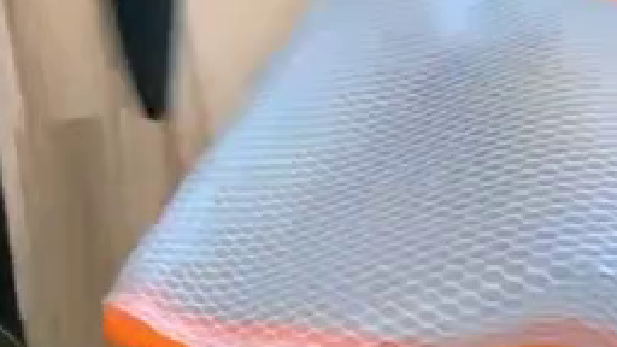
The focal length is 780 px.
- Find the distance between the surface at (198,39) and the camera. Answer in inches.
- 12 in
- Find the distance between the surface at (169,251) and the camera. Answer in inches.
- 8 in
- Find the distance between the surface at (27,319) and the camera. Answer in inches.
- 10 in
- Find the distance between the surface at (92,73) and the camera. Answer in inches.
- 12 in
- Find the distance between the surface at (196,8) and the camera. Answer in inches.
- 13 in
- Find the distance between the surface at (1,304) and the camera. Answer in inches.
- 10 in
